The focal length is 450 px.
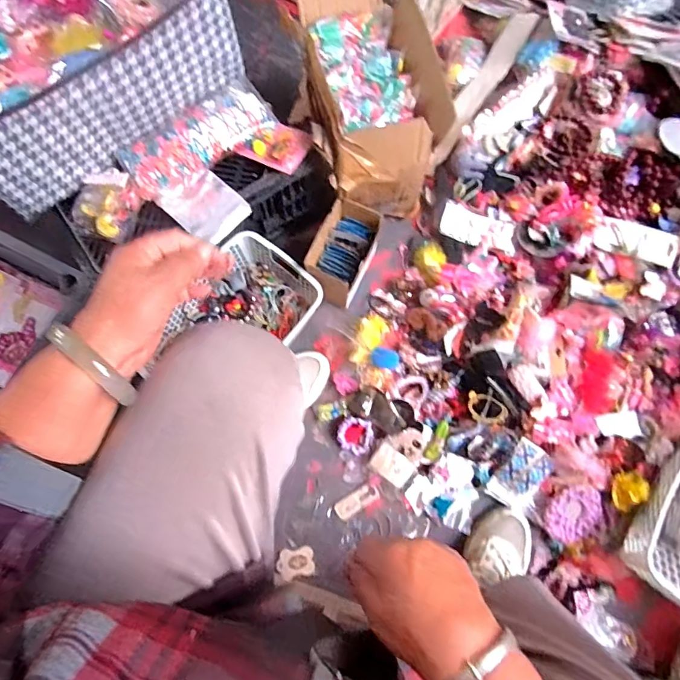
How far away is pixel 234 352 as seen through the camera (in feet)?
1.072

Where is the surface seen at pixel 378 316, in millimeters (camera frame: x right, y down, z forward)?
(72, -44, 821)

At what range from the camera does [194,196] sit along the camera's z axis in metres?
0.689

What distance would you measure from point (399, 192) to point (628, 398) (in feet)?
1.716

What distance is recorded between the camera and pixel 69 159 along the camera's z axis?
24.14 inches

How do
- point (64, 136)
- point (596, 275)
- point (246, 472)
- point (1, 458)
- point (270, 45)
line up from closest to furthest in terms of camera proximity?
point (1, 458) → point (246, 472) → point (64, 136) → point (596, 275) → point (270, 45)

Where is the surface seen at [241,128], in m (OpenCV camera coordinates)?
(-0.146, -0.313, 0.662)

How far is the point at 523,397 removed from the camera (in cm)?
72.3

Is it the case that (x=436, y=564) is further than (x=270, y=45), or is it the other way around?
(x=270, y=45)

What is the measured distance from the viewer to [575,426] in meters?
0.713

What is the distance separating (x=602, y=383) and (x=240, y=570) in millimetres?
637

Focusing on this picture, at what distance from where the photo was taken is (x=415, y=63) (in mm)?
696

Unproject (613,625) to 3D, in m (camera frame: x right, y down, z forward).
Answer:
(0.427, 0.446, 0.698)

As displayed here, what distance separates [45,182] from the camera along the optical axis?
2.035 feet

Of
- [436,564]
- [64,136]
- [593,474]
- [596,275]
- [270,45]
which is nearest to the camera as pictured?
[436,564]

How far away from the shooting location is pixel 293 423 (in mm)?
377

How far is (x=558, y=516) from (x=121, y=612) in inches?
26.36

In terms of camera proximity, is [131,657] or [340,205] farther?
[340,205]

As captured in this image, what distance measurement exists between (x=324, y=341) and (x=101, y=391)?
1.726 ft

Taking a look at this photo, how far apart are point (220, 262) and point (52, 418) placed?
1.752 ft

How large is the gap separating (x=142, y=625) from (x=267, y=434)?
142 mm

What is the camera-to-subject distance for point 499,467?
0.719m

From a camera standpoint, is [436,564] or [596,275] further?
[596,275]
